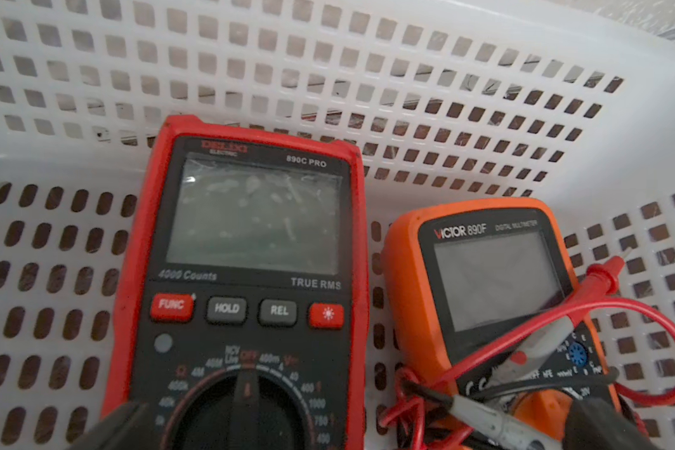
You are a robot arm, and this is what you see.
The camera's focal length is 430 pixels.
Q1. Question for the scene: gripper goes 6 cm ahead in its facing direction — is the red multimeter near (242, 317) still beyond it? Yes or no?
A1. no

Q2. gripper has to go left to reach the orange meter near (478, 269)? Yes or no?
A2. no

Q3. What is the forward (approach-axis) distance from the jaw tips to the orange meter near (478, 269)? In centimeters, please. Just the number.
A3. 7.6

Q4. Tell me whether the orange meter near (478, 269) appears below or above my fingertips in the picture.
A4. above

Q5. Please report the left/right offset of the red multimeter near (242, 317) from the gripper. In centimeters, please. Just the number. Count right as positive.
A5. -3.6

